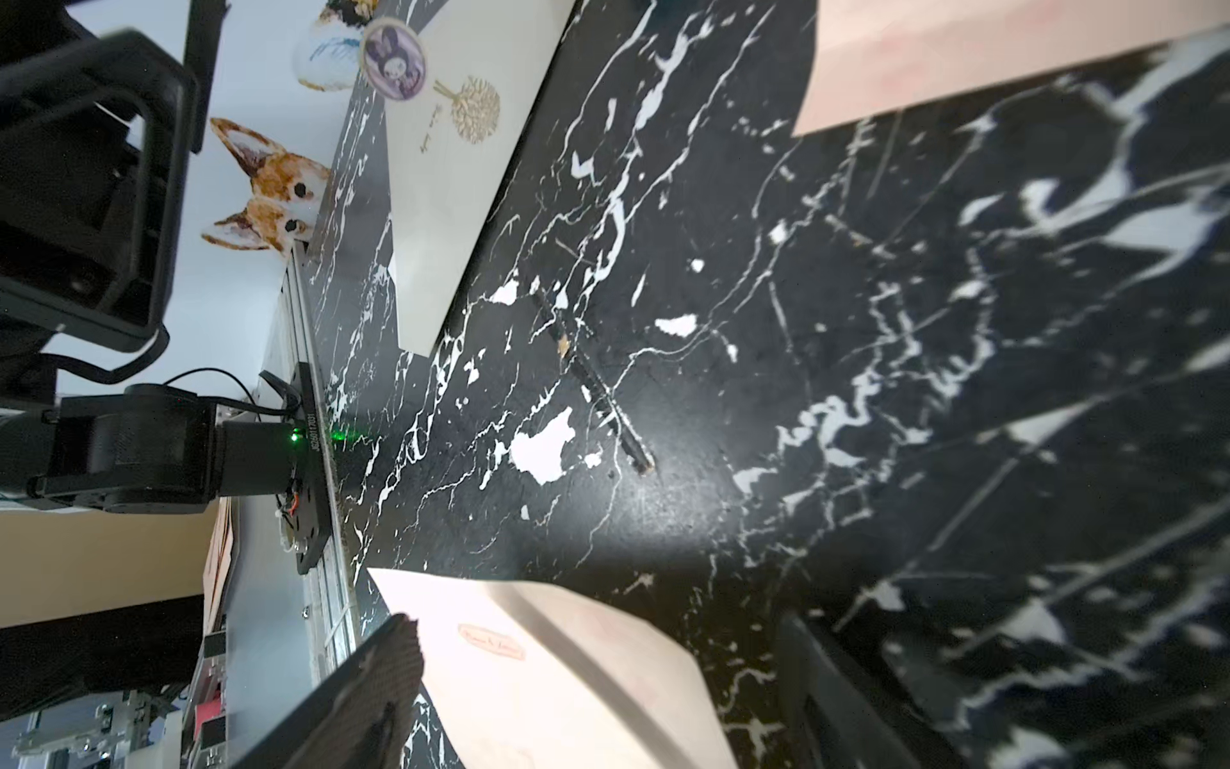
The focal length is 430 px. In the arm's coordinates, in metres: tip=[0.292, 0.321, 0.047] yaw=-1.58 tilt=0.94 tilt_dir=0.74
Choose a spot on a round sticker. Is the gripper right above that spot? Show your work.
Round sticker: pixel (394, 59)
Spot straight below the gripper: (689, 598)
Gap right in the image ≈ -0.095 m
Gap up in the image ≈ 0.186 m
Image right, in the arm's axes = (cos(yaw), sin(yaw)) = (cos(-1.58), sin(-1.58)) = (-0.009, -1.000)
Image up, in the arm's axes = (-sin(yaw), cos(yaw)) = (1.000, -0.009)
Move = gap right × image right + gap up × image up = -0.095 × (-0.009, -1.000) + 0.186 × (1.000, -0.009) = (0.187, 0.093) m
New position = tip + move = (0.292, 0.321) + (0.187, 0.093) = (0.479, 0.414) m
Distance to move = √(0.187² + 0.093²) = 0.209 m
Lined up (within 0.02 m)? 0.209 ≥ 0.02, so no
